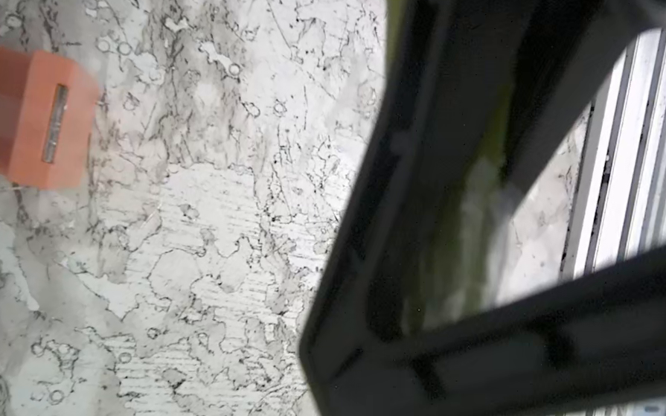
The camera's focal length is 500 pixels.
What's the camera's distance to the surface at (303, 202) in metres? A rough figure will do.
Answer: approximately 0.27 m
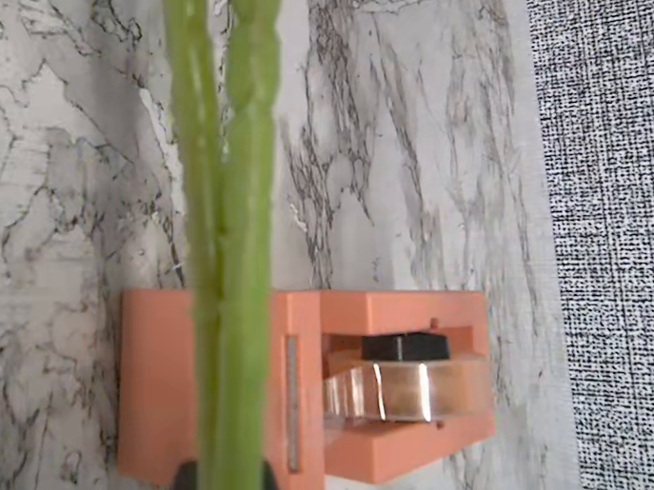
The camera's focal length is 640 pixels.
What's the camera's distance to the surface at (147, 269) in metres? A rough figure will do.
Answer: approximately 0.18 m
